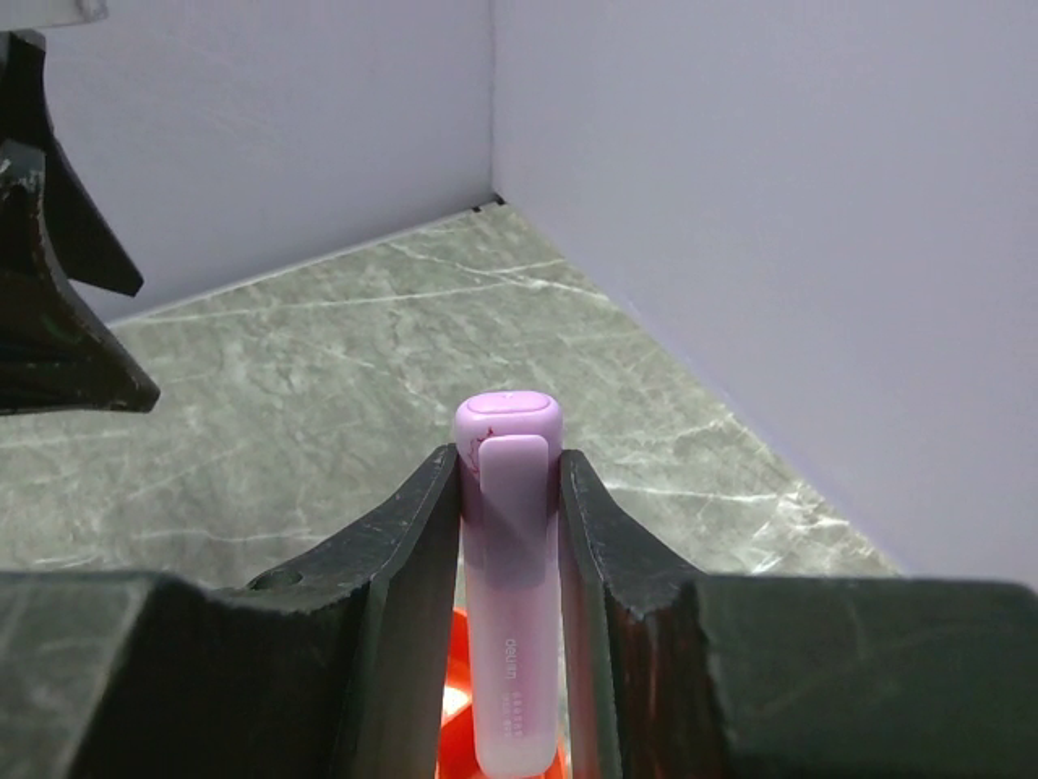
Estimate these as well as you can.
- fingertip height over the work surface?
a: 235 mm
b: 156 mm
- a
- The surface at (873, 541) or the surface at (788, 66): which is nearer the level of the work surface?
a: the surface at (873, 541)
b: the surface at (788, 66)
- a
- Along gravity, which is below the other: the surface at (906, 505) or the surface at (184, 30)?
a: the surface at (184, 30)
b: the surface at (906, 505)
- b
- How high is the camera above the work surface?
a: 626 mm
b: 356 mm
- b
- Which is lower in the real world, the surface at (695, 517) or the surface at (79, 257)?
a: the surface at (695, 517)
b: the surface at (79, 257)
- a
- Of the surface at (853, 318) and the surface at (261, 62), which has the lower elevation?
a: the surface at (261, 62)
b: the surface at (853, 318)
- b
